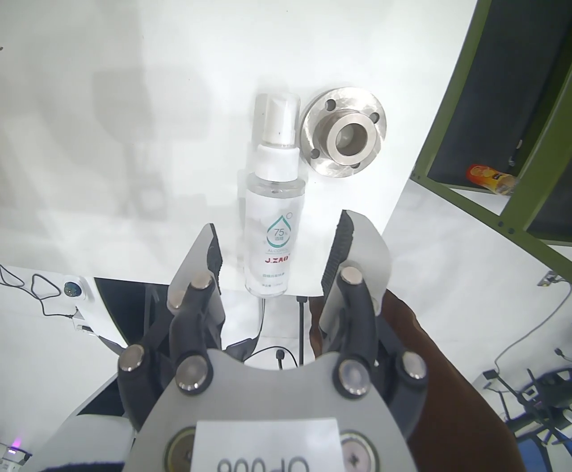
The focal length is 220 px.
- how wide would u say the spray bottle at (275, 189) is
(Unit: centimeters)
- 3.5 cm
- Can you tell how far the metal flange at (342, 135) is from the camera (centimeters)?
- 13.2 cm
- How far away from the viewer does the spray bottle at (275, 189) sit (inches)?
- 5.1 in
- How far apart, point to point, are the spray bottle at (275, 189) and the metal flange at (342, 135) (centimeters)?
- 5.4 cm
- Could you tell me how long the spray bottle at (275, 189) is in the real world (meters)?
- 0.139 m
